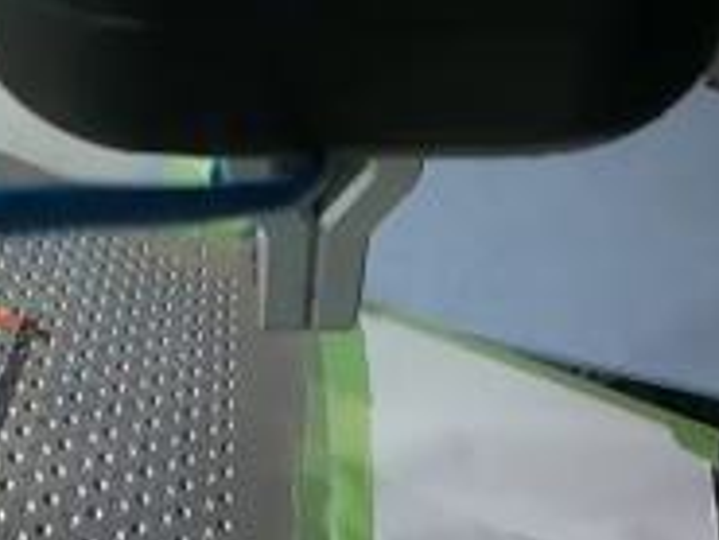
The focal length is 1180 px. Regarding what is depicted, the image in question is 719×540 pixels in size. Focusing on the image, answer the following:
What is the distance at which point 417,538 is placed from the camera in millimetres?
603

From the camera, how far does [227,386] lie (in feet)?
2.09

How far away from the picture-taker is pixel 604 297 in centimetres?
94.2

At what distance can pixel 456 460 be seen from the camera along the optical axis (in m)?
0.69

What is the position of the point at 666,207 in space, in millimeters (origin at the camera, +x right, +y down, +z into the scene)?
(267, -55, 1075)

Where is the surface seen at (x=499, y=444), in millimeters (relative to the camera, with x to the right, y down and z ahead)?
(83, 105, 731)

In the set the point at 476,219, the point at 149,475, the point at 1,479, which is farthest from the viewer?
the point at 476,219

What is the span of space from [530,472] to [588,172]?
0.43m

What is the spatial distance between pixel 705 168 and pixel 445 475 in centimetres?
59.5

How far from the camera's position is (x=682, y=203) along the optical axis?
3.565 feet

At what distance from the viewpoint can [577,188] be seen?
105.8cm

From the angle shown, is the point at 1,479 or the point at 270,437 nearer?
the point at 1,479

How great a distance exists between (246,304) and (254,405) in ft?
0.36

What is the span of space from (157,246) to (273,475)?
0.702 ft

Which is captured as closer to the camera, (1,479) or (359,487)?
(1,479)

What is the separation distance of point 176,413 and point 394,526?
0.402 feet

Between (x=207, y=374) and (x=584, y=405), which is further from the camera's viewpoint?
(x=584, y=405)

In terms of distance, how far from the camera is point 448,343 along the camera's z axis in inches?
32.53

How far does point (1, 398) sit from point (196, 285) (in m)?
0.41

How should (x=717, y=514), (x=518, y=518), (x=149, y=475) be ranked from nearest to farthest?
(x=149, y=475), (x=518, y=518), (x=717, y=514)

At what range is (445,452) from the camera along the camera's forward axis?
690mm

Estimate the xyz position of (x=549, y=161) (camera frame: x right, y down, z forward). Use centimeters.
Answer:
(16.9, -9.8, 108.0)

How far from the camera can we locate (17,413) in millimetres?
536
